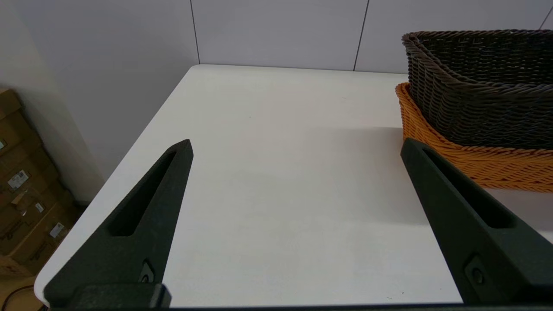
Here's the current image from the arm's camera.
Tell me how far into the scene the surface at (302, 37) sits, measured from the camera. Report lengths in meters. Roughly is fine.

It's 0.67 m away.

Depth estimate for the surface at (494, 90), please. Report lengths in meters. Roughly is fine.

I'd estimate 0.30 m.

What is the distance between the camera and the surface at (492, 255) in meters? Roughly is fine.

About 0.07 m.

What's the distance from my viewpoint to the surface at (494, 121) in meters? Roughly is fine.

It's about 0.33 m away.

